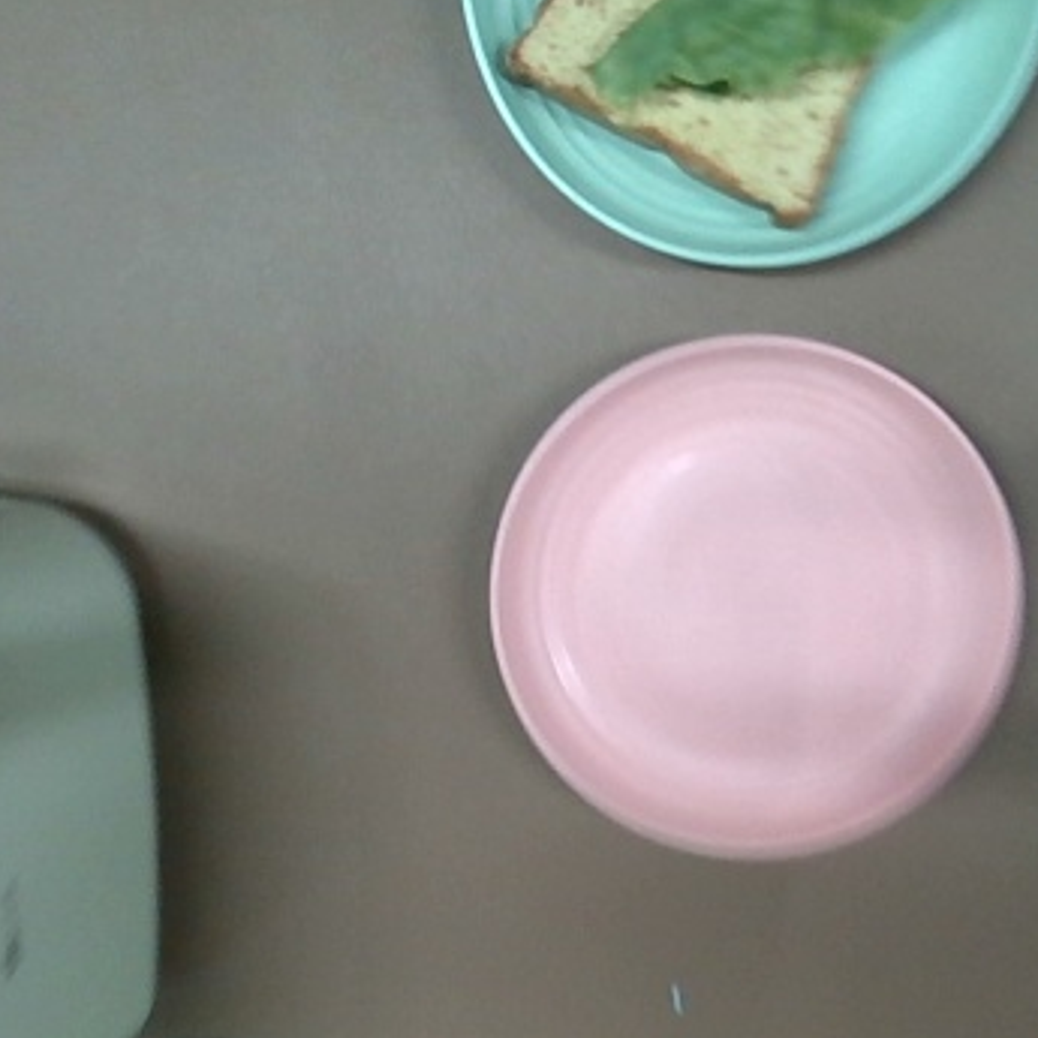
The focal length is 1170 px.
To set a cup down as far from the pink plate at 759,585 as possible, which side of the image should it go on, right or left?
Answer:
left
If the camera pans steadily, which direction, left or right, makes the blue plate at 949,88 drop out of view soonest?
Answer:
left
